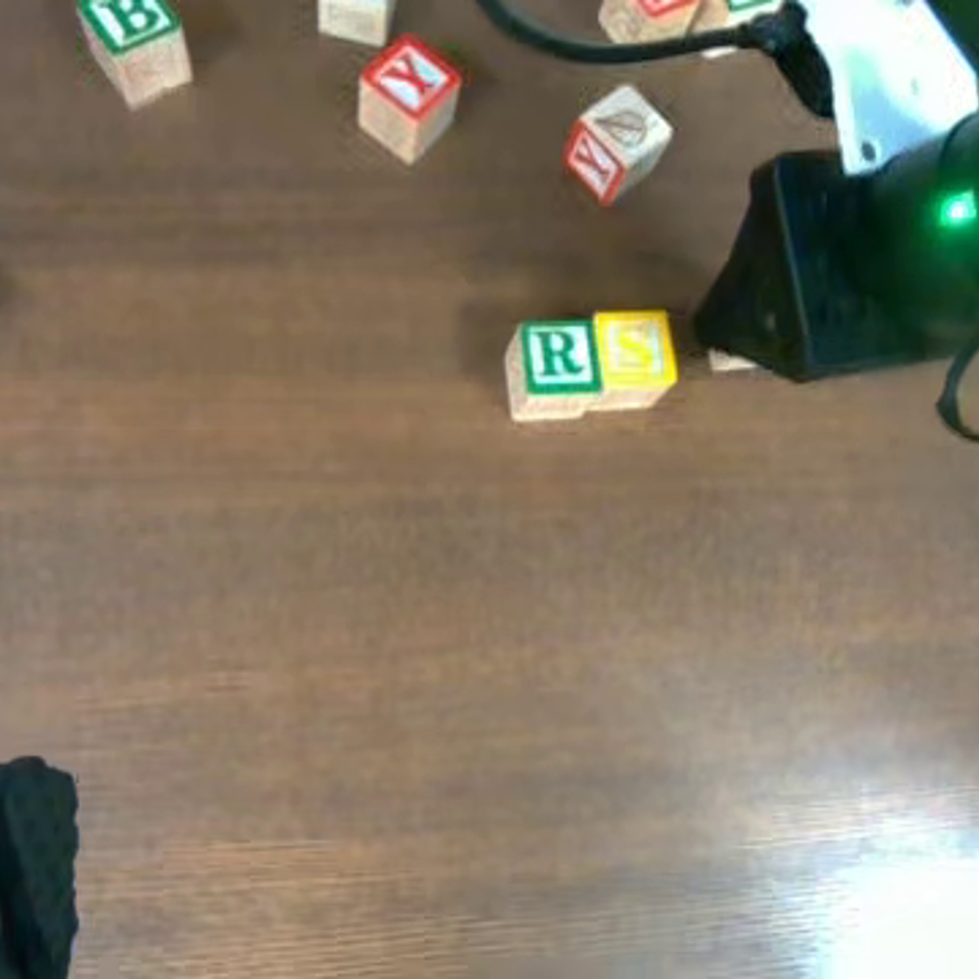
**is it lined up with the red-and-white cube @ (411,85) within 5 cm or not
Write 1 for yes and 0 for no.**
0

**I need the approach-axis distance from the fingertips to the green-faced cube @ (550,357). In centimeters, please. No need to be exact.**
About 25 cm

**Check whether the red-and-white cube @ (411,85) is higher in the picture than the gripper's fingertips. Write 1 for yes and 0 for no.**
1

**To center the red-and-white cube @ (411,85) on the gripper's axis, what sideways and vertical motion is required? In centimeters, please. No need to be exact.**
4 cm to the left / 6 cm up

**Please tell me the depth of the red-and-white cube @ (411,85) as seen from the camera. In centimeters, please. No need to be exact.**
About 35 cm

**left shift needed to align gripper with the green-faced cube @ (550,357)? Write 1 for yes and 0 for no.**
0

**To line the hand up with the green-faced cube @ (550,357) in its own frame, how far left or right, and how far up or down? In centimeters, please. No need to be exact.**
1 cm to the right / 3 cm down

